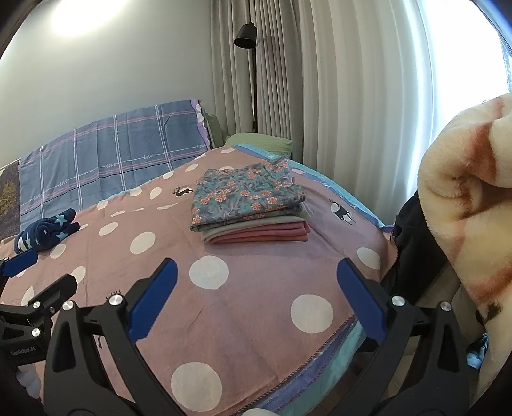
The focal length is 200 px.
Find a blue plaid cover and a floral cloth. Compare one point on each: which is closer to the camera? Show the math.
Blue plaid cover: at (112, 155), depth ~ 94.4 cm
Floral cloth: at (255, 191), depth ~ 40.2 cm
Depths: 40.2 < 94.4
Closer to the camera: floral cloth
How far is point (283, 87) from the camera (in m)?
0.994
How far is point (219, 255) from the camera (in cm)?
35.2
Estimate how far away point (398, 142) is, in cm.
69.1
